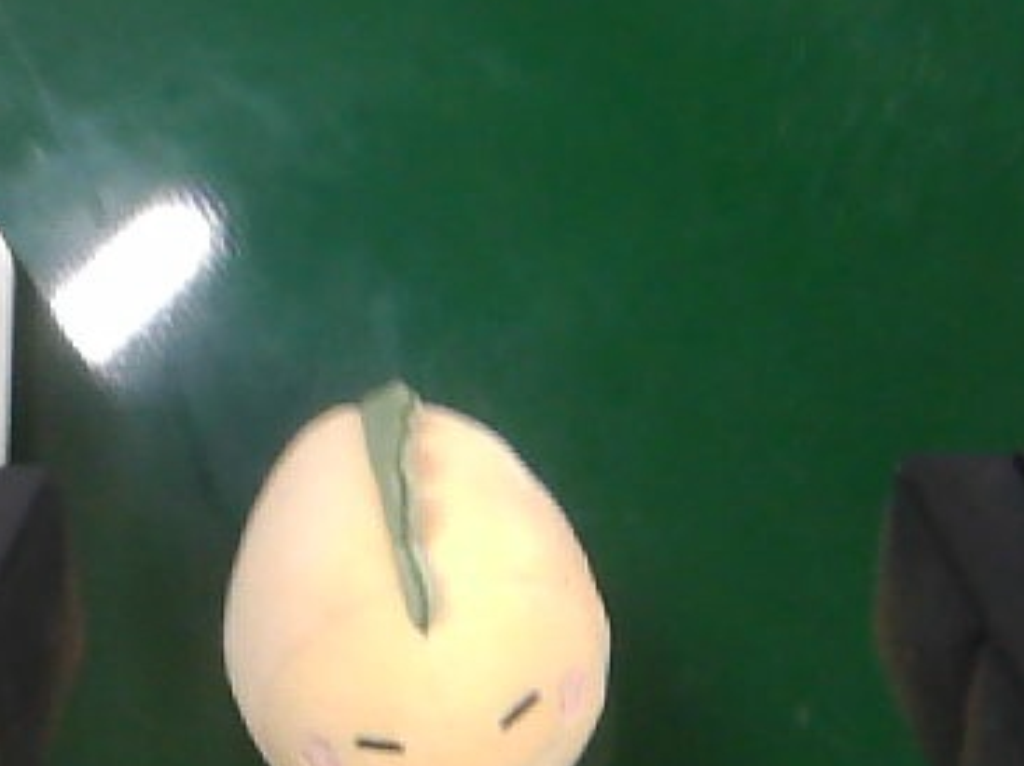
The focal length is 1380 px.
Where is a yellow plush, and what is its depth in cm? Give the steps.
Position in the image: (415, 641)
Opposite edges: (238, 706), (578, 536)
Apparent size = √((578 - 238)² + (706 - 536)²) = 380 px
Physical size ≈ 7.3 cm
Distance = focal length × physical size / apparent size = 1380 × 7.3 / 380 = 26.5 cm
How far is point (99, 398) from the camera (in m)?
0.372
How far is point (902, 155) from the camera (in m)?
0.387
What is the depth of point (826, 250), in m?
0.375
